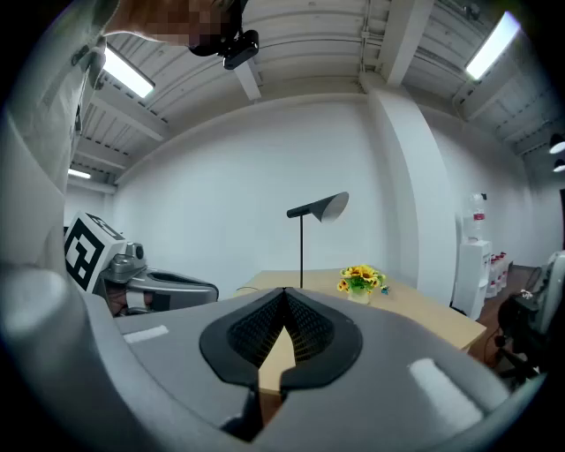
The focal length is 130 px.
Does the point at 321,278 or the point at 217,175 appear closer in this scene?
the point at 321,278

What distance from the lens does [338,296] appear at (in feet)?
1.913

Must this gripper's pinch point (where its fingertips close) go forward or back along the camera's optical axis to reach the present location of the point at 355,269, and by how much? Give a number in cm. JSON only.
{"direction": "forward", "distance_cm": 42.1}

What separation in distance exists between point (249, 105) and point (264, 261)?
187.9cm

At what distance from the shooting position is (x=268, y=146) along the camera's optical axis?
1.254 m

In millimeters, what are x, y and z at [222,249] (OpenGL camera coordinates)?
(-620, -262, -1260)

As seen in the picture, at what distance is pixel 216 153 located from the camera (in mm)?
1362

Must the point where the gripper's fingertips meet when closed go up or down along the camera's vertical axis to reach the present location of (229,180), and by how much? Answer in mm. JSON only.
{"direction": "up", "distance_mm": 501}

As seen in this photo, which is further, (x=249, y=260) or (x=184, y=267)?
(x=184, y=267)

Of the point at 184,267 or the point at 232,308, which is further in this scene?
the point at 184,267

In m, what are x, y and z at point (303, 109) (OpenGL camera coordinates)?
(0.223, 1.300, -1.231)

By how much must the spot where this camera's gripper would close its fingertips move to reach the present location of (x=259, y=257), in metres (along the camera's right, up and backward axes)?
(-0.208, -0.257, -1.077)

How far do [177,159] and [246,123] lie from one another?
1.108 m

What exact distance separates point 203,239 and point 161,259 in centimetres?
91.6

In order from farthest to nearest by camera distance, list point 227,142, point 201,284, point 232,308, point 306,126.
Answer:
point 227,142 > point 306,126 > point 201,284 > point 232,308

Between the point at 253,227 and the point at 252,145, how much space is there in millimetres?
876

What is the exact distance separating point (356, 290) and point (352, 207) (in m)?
0.791

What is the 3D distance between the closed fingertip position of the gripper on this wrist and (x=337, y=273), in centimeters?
97.4

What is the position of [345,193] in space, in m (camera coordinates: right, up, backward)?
(0.225, 0.108, -0.453)

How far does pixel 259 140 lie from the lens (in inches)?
50.28

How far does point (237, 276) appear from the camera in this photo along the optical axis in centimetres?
121.1

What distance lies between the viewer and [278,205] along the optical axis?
1.190 metres

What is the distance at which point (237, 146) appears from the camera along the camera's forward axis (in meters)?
1.320

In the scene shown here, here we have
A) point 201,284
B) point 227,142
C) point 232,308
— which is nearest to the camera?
point 232,308

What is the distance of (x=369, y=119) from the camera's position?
1.097 m

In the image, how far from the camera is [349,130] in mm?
1130

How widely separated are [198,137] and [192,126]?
13.32 inches
